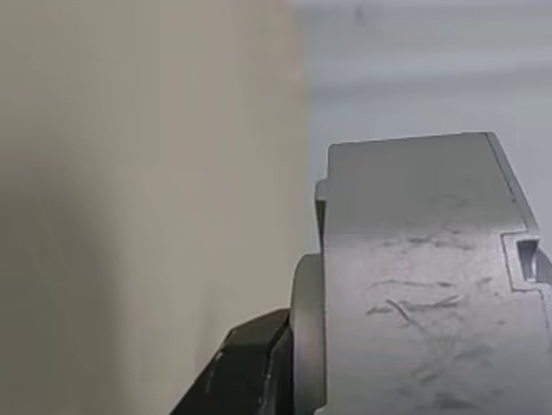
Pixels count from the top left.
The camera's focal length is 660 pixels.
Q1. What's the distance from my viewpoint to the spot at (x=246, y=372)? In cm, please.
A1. 7.7cm

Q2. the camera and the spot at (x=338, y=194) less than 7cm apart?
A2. No

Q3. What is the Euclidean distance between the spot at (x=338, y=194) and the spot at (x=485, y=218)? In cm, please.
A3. 2.2cm

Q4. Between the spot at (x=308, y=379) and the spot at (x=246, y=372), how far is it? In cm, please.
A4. 1.0cm

